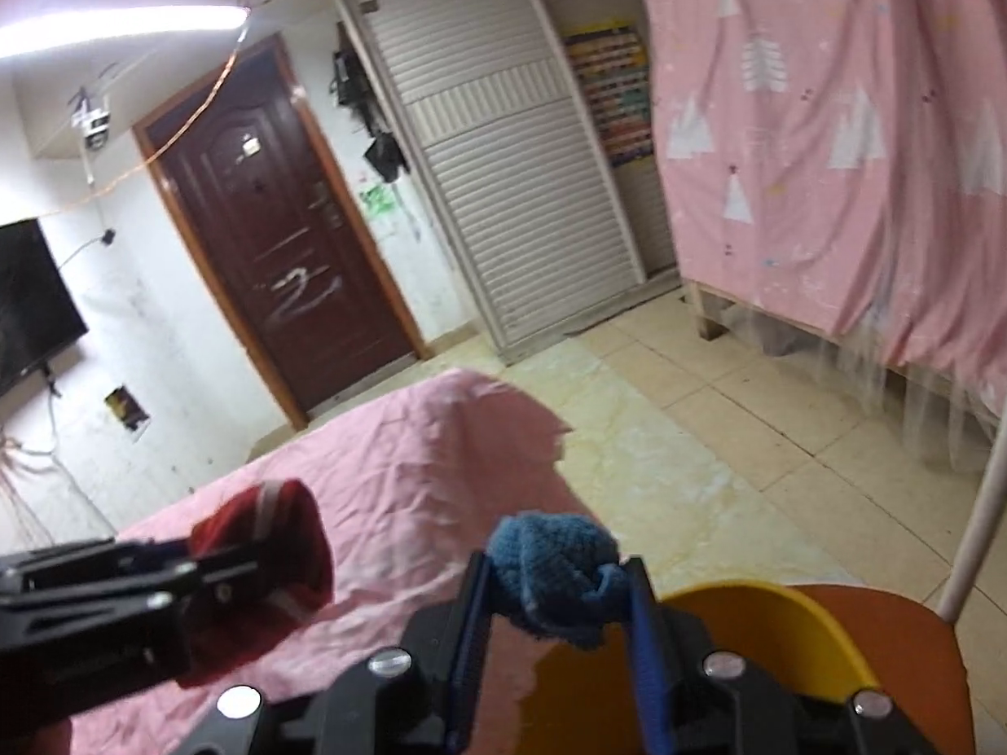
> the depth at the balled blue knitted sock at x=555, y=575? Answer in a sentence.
The balled blue knitted sock at x=555, y=575 sits 10.4 cm from the camera.
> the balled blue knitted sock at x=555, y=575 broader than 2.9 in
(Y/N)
N
